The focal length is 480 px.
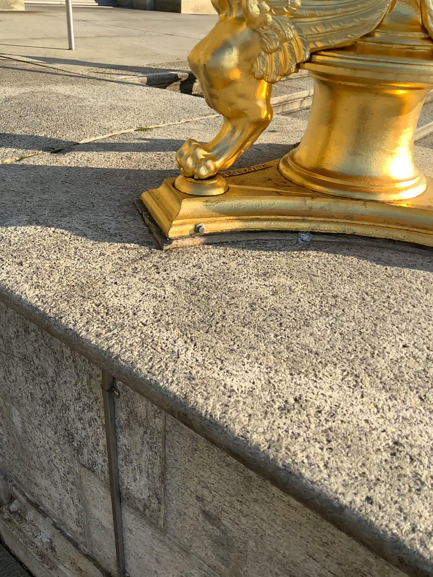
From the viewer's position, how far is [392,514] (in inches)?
18.0

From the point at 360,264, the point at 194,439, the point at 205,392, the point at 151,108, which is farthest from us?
the point at 151,108

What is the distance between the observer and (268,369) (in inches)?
24.2

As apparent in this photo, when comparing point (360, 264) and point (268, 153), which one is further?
point (268, 153)

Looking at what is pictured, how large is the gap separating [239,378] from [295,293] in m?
0.22

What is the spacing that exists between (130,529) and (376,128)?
102cm

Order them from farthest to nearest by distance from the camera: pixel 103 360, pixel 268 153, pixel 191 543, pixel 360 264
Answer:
pixel 268 153 > pixel 191 543 > pixel 360 264 > pixel 103 360

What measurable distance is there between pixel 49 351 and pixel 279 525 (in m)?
0.57

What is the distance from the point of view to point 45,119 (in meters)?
1.54

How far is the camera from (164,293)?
749 mm

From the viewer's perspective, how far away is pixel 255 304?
735 mm

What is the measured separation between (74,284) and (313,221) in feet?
1.53

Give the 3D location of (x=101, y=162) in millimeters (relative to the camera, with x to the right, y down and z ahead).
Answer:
(-293, -308, 1229)

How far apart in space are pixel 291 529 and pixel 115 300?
441mm

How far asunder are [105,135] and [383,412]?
118 centimetres

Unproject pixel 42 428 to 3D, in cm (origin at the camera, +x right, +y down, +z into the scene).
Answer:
(-43, 37, 120)

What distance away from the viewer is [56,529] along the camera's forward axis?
141 centimetres

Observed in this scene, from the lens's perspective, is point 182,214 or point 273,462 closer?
point 273,462

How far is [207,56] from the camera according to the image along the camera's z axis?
816 millimetres

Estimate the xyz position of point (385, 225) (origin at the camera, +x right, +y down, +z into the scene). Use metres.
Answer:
(0.33, -0.11, 0.92)

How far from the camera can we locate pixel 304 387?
1.94 ft

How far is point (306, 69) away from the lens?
0.80 m

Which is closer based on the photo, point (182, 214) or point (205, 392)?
point (205, 392)
